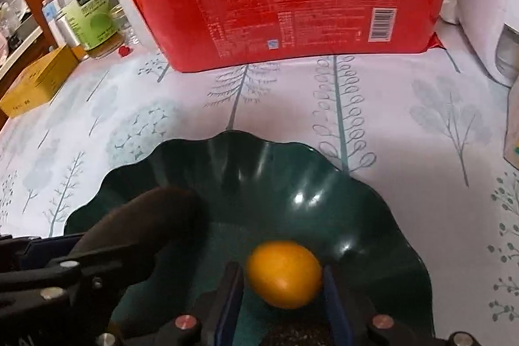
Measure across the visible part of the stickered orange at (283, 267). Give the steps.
Physical size ≈ 3.1 cm
Edge pixels: (283, 241), (283, 308)
Size in the image = 308 - 241 = 67 px
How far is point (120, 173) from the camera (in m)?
0.166
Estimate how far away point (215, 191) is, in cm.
16.7
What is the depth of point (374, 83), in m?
0.214
